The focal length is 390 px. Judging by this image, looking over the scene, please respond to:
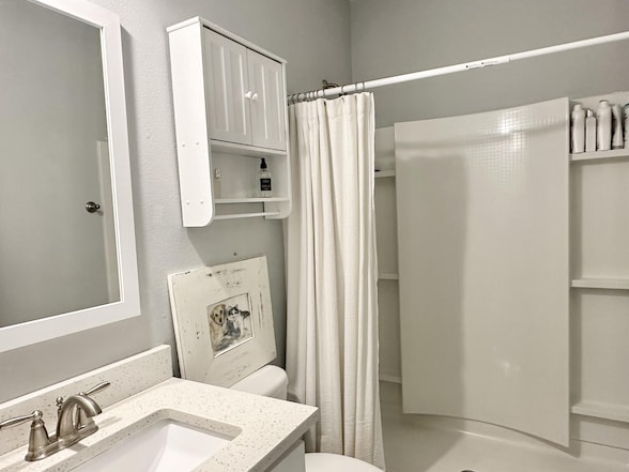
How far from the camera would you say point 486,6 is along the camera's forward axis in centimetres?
223

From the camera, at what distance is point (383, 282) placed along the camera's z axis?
2456 millimetres

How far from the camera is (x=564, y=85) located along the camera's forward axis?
2.07 metres

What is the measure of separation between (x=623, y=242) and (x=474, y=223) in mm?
673

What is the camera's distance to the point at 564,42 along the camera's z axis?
6.84ft

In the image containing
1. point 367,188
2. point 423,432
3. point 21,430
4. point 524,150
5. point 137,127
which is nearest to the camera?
point 21,430

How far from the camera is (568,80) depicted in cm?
206

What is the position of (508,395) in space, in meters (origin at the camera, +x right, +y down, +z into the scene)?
(1.04, 0.85, 2.11)

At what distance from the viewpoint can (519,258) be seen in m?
2.03

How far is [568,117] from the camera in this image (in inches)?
73.3

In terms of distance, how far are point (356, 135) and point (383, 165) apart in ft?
2.69

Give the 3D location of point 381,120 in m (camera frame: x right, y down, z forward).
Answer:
(0.43, -0.75, 2.55)

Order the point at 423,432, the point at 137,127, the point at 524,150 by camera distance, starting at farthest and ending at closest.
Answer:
the point at 423,432, the point at 524,150, the point at 137,127

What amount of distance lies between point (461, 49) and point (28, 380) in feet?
8.28

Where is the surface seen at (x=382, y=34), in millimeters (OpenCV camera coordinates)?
(437, -1294, 2527)

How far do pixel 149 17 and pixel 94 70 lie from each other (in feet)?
0.92

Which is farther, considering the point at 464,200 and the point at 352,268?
the point at 464,200

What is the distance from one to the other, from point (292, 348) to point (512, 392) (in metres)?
1.24

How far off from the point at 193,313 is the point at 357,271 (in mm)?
667

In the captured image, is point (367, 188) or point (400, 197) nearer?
point (367, 188)

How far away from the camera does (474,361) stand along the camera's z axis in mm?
2176

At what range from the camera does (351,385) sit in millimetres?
1659

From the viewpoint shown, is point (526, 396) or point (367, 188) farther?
point (526, 396)
